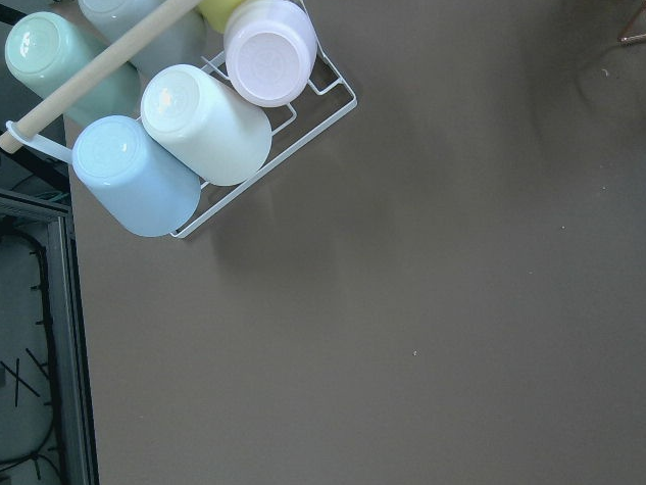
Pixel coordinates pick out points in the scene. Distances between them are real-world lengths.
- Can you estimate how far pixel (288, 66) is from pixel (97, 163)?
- 0.146 m
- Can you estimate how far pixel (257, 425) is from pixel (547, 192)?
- 0.339 m
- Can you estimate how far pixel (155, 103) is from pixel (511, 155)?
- 0.304 m
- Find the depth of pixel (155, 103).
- 0.321 m
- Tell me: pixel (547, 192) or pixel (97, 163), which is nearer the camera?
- pixel (97, 163)
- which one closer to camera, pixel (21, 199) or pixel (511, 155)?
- pixel (511, 155)
